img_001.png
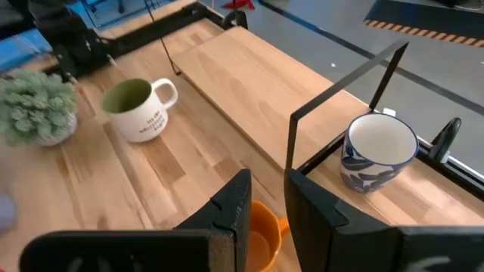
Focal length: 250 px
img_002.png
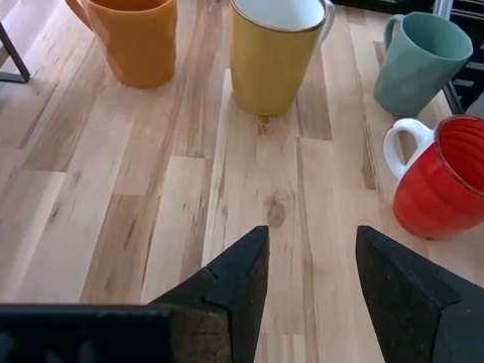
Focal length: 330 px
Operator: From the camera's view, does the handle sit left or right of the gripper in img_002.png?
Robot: right
